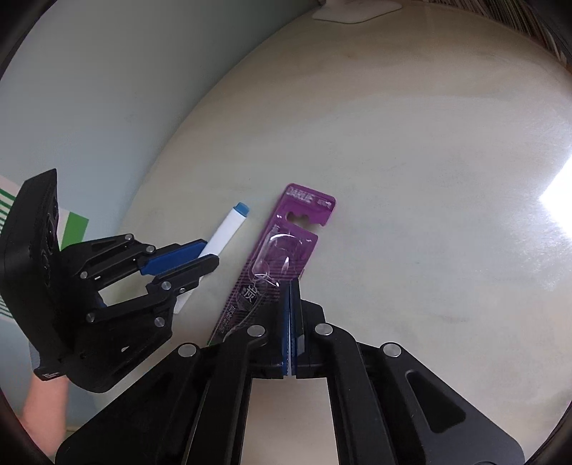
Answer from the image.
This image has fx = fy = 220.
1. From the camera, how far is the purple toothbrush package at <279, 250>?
6.1 in or so.
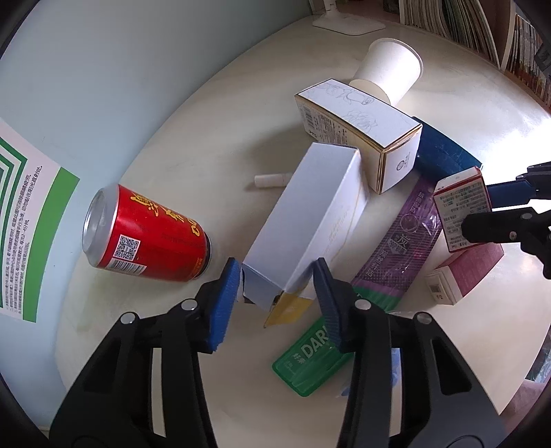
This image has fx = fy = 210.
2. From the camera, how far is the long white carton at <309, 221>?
4.6 in or so.
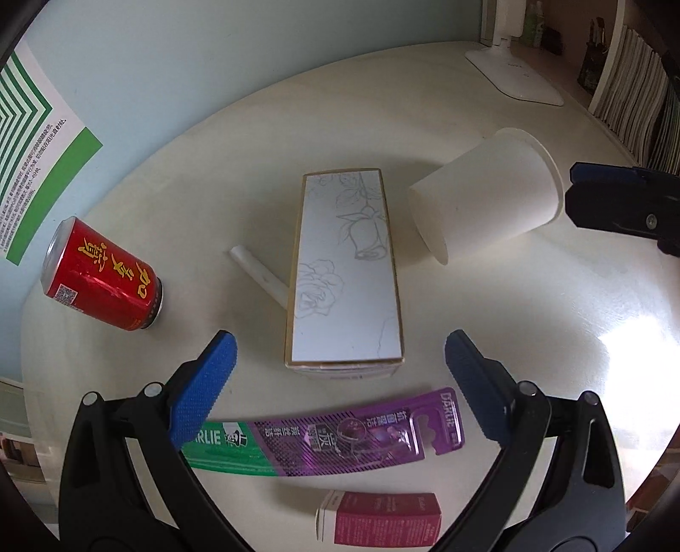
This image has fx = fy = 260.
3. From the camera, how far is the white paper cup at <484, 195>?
4.8 in or so.
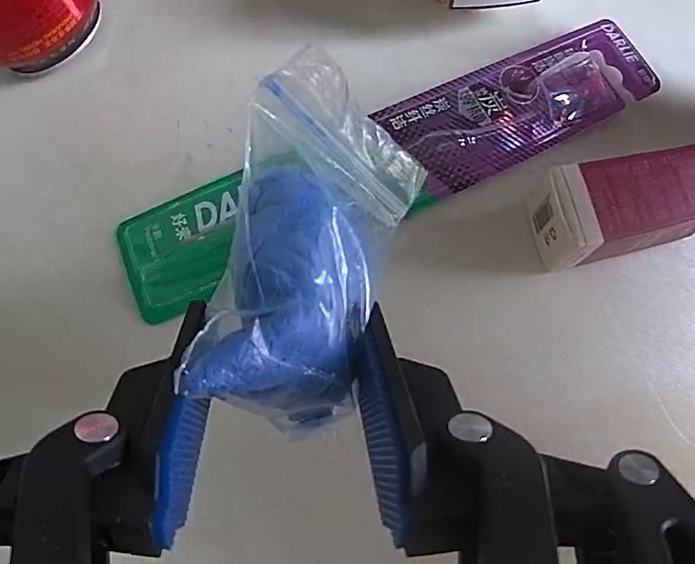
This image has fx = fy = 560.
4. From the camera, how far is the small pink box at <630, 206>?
6.6 in or so.
